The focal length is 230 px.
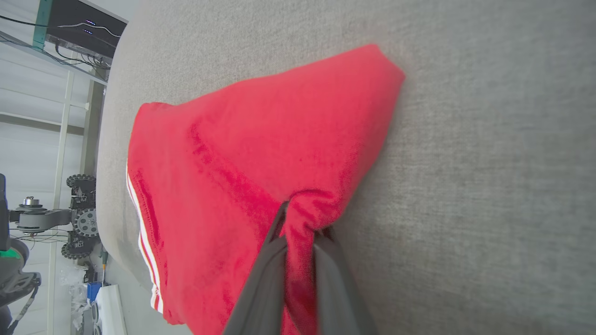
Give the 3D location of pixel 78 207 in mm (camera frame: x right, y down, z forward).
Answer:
(-1585, 159, 1606)

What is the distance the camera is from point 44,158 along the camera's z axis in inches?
65.85

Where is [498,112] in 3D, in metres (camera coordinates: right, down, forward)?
(0.063, -0.023, 0.070)

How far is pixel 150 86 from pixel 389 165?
306 mm

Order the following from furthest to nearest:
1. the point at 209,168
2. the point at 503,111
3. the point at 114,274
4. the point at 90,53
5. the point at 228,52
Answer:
the point at 114,274 > the point at 90,53 > the point at 228,52 > the point at 209,168 > the point at 503,111

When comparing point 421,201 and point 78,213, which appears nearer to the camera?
point 421,201

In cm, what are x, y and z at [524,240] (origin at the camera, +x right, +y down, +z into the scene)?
(6.8, 1.7, 6.6)

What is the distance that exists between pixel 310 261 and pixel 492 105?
0.252 feet

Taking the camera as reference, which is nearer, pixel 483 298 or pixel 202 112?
pixel 483 298

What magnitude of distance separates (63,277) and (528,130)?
2670 millimetres

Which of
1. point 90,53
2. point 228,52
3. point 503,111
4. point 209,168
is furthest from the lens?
point 90,53

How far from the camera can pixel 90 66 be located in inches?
51.48

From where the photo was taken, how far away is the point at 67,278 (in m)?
1.758

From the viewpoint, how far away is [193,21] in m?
0.210

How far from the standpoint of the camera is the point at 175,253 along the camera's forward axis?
14.8cm

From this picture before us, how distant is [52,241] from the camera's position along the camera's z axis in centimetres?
167.8

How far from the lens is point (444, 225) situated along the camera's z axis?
0.079 meters

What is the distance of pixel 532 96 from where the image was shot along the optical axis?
0.064m

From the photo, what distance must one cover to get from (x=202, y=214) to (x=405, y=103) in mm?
111

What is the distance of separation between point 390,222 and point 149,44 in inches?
14.20

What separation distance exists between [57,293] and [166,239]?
8.346ft

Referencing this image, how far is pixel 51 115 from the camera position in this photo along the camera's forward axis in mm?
1663

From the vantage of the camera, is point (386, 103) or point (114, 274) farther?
point (114, 274)
